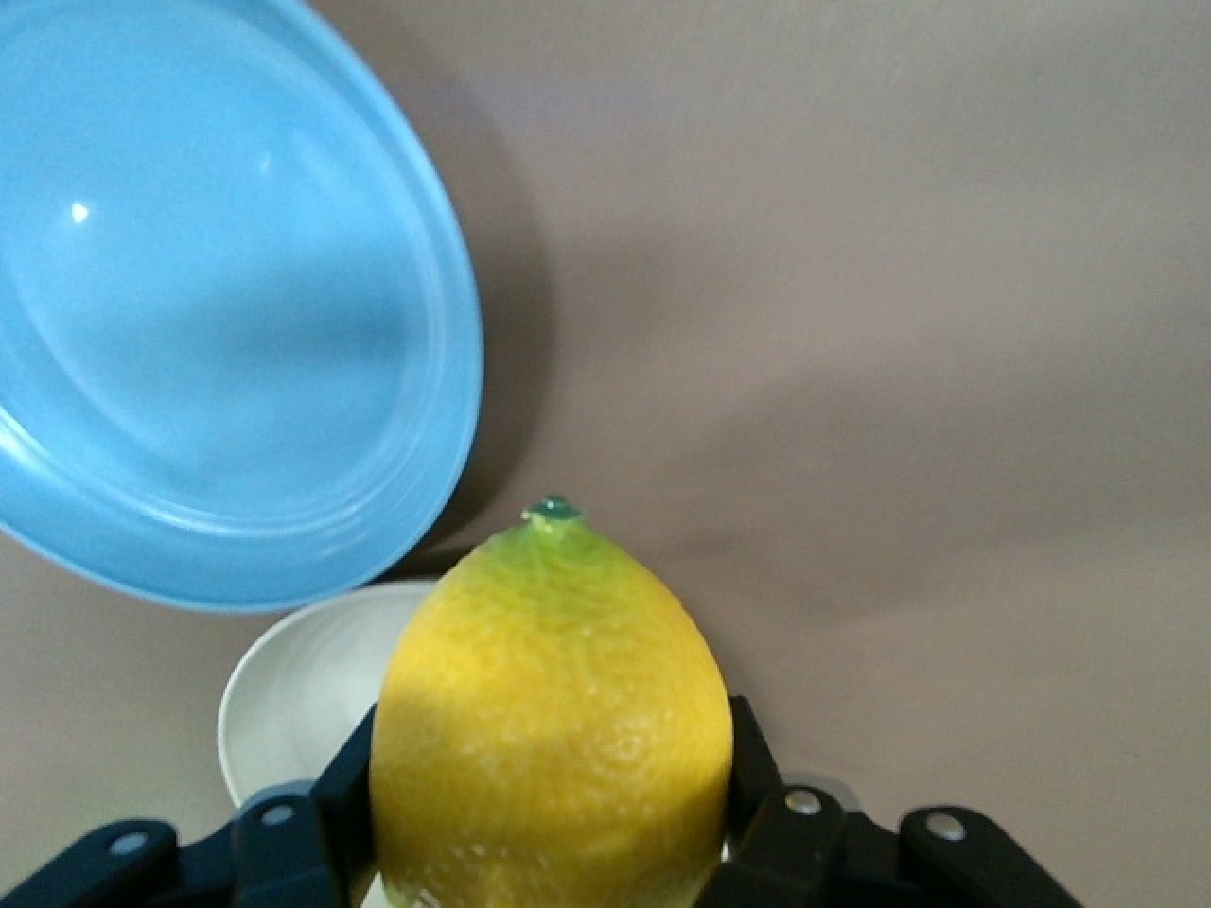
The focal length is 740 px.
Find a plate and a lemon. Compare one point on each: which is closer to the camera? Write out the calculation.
Plate: pixel (241, 341), depth ≈ 23.7 cm
Lemon: pixel (553, 746), depth ≈ 10.8 cm
Comparison: 10.8 < 23.7
Answer: lemon
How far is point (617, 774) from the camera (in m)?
0.109
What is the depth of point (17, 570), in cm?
30.3
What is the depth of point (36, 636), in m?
0.320
